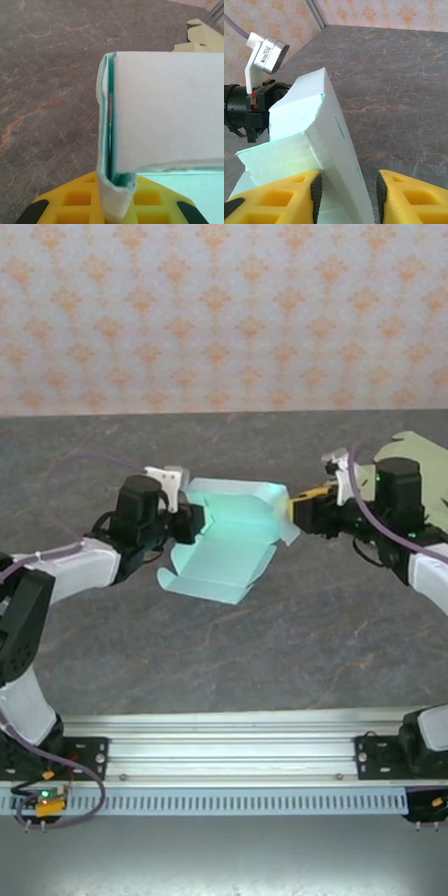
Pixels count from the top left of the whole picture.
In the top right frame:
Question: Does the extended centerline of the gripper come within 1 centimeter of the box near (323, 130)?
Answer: No.

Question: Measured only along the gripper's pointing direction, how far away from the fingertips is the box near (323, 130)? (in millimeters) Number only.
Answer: 15

